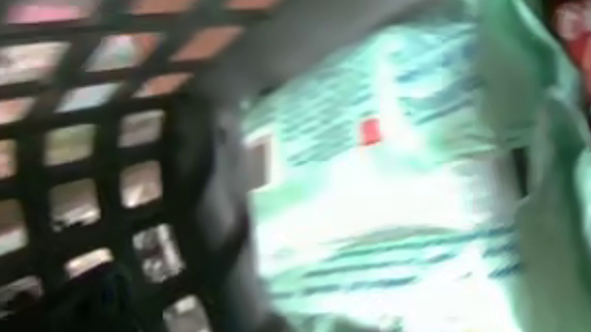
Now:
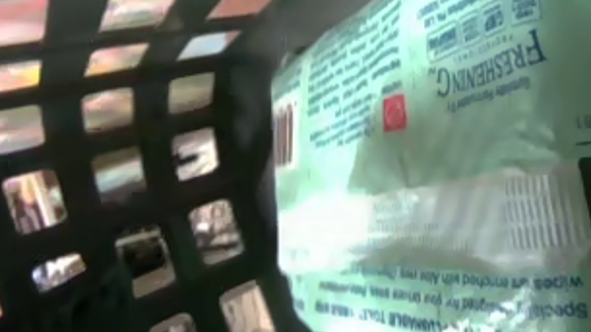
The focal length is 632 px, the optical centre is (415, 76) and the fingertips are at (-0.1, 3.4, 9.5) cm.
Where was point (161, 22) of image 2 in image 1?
[141, 63]
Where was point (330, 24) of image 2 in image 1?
[295, 68]
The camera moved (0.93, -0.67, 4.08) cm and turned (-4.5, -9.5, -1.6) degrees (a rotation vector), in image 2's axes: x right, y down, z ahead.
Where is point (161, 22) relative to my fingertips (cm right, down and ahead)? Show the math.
In image 1: (141, 63)
Lens distortion: small
Corrected for the turn = (141, 63) rotated by (4.5, 9.5, 1.6) degrees = (258, 9)
Shift in x = 258 − 161 = 97 px
Pixels from centre = 258 − 415 = -157 px
Depth = (focal length × move right − pixels from centre × move ahead) ÷ shift = (632 × 0.93 − (-157) × 4.08) ÷ 97 = (587.76 − (-640.56)) ÷ 97 = 1228.32 ÷ 97 = 12.7 cm
Right of the camera = (x − centre x) × depth ÷ focal length = (161 − 415) × 12.7 ÷ 632 = -5.1 cm
Down from the camera = (y − centre y) × depth ÷ focal length = (22 − 76) × 12.7 ÷ 632 = -1.1 cm
Offset = (right, down, depth) − fingertips = (-5.1, -1.1, 12.7) − (-0.1, 3.4, 9.5) = (-5.0, -4.5, 3.2) cm
If I closed now, would that point be between the fingertips? no
